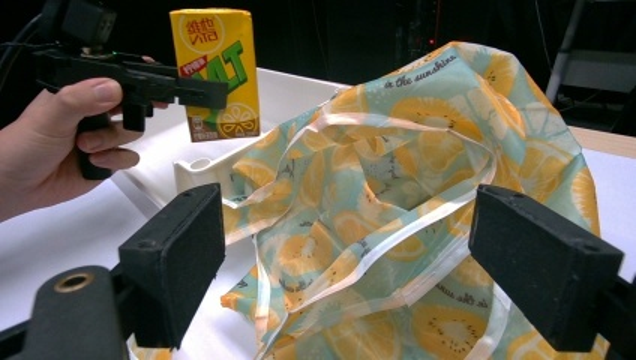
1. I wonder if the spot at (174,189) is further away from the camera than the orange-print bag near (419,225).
yes
